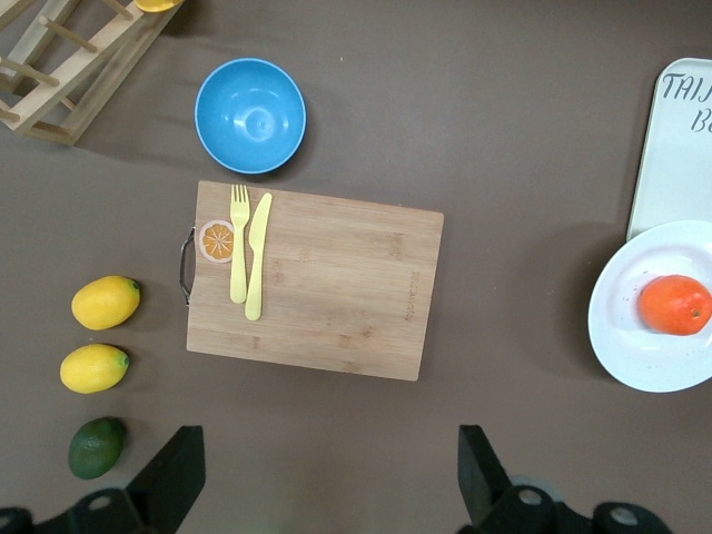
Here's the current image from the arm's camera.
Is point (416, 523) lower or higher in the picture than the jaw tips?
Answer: In the picture, point (416, 523) appears lower than the jaw tips.
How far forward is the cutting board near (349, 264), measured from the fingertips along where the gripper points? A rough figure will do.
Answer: Close to 42 cm.
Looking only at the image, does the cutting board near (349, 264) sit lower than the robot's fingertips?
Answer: No.
